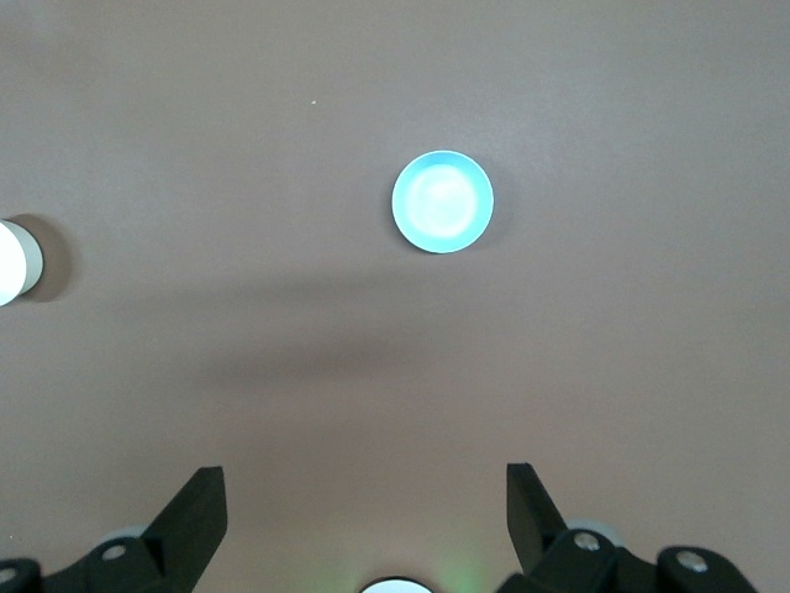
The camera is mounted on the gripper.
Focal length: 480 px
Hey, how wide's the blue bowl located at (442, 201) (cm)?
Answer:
About 12.4 cm
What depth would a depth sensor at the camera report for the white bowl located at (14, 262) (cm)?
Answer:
About 58.0 cm
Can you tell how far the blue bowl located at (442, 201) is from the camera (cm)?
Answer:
About 60.5 cm
